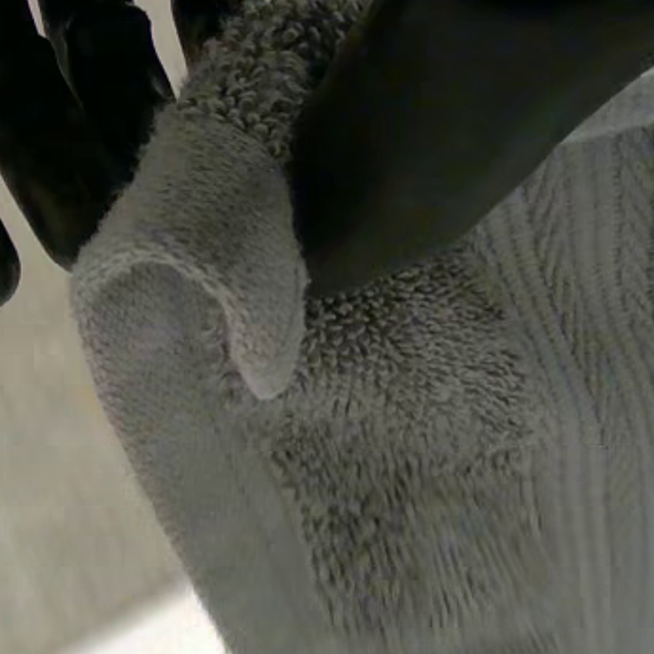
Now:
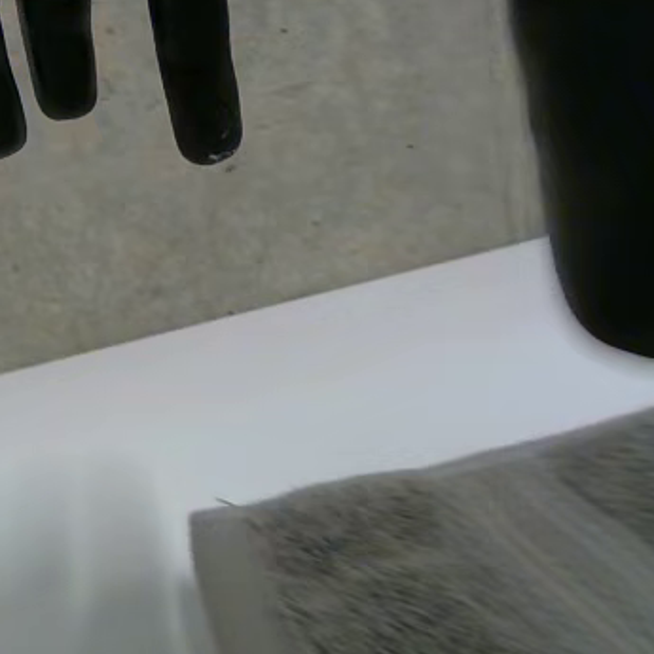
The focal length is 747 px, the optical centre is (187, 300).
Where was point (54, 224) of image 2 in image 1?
[115, 509]
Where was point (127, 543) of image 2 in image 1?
out of view
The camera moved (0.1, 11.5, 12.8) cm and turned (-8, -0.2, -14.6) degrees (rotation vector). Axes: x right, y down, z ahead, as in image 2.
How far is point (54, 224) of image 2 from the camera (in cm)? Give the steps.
In image 1: (115, 509)
Lens distortion: small
Corrected for the turn = (115, 509) rotated by (8, 0.2, 14.6) degrees = (83, 377)
Shift in y = 377 − 224 = 153 px
Pixels from centre = 377 − 300 = 77 px
Depth = (focal length × move down − pixels from centre × move ahead) / shift = (747 × 11.5 − 77 × 12.8) / 153 = (8590.5 − 985.6) / 153 = 7604.9 / 153 = 49.7 cm
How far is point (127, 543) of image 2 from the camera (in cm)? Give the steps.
In image 1: out of view, so can't triangulate
Depth by eye ≈ 28.2 cm
